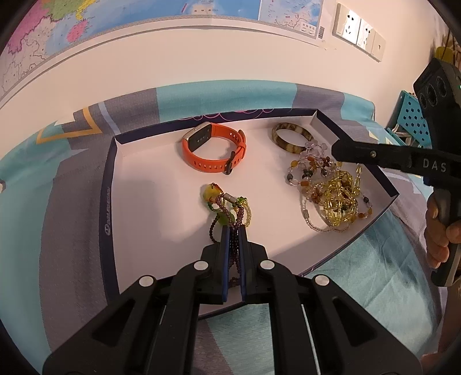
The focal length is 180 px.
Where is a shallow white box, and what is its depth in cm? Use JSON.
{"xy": [156, 219], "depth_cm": 13.7}
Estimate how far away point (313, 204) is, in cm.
16.3
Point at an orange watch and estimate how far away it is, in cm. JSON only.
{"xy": [194, 138], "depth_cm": 18.2}
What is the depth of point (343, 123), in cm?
30.3
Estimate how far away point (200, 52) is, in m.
0.21
